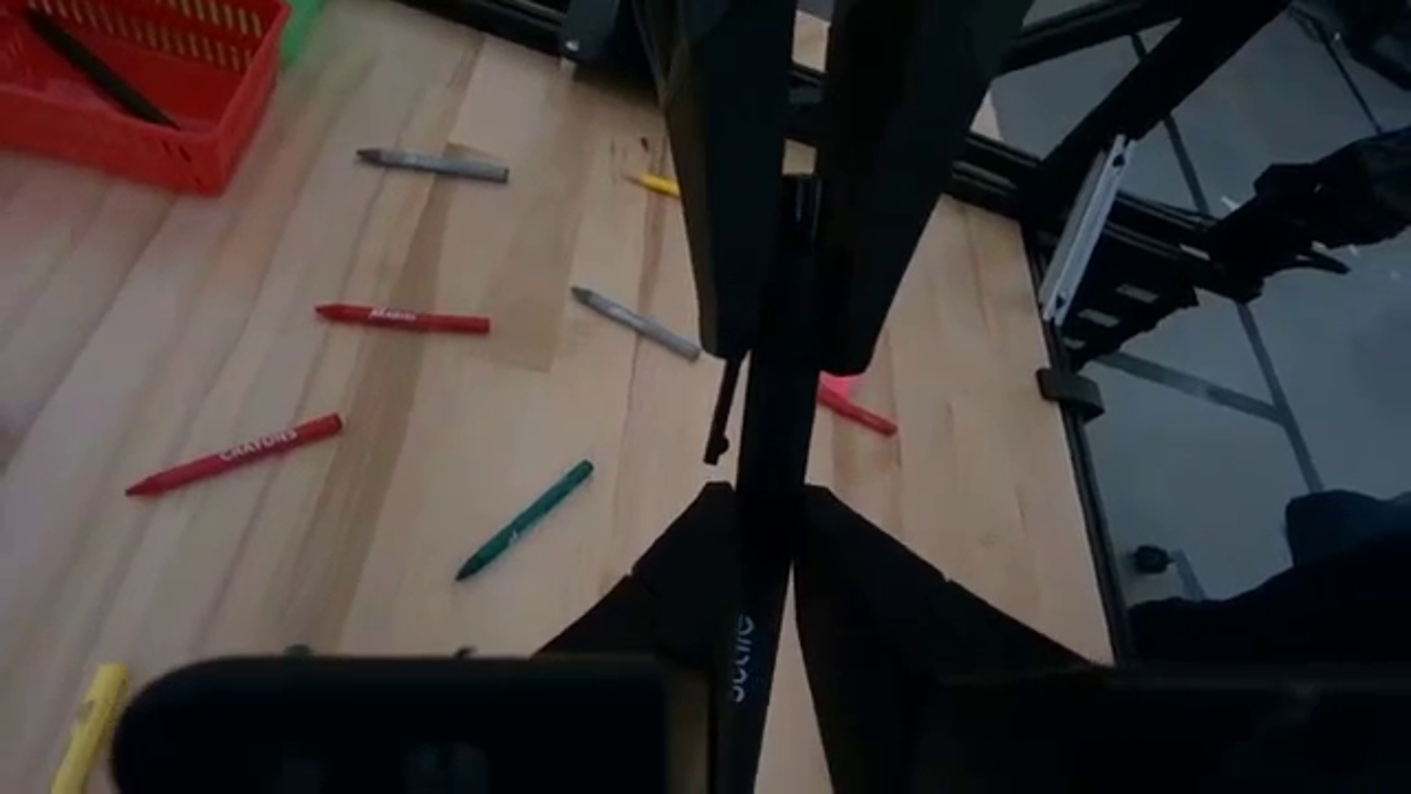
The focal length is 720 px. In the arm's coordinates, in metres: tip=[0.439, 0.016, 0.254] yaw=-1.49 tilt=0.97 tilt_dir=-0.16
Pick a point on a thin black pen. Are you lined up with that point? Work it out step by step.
Thin black pen: at (766, 444)
Going straight down, the gripper lands at: (776, 527)
Offset right in the image ~ -0.009 m
Offset up in the image ~ 0.004 m
Image right, in the arm's axes = (cos(yaw), sin(yaw)) = (cos(-1.49), sin(-1.49)) = (0.081, -0.997)
Image up, in the arm's axes = (-sin(yaw), cos(yaw)) = (0.997, 0.081)
Move = offset right * image right + offset up * image up = -0.009 * (0.081, -0.997) + 0.004 * (0.997, 0.081) = (0.003, 0.009) m
Goal = tip + move = (0.439, 0.016) + (0.003, 0.009) = (0.442, 0.025) m
Distance to move = sqrt(0.003**2 + 0.009**2) = 0.009 m
Lined up (within 0.02 m)? 0.009 < 0.02, so yes
